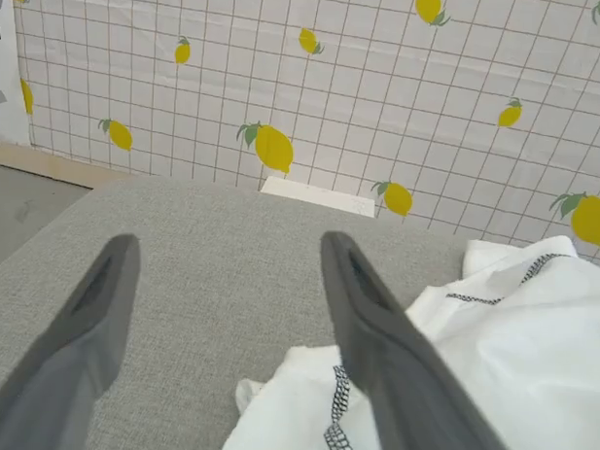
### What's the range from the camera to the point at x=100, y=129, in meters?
about 0.993 m

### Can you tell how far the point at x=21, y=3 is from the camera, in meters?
about 0.870 m

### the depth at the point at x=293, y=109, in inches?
about 36.1 in

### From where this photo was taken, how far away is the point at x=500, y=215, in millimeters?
about 968 mm

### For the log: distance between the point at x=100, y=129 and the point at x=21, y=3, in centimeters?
about 29.6 cm

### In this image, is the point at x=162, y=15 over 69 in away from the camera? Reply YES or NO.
NO

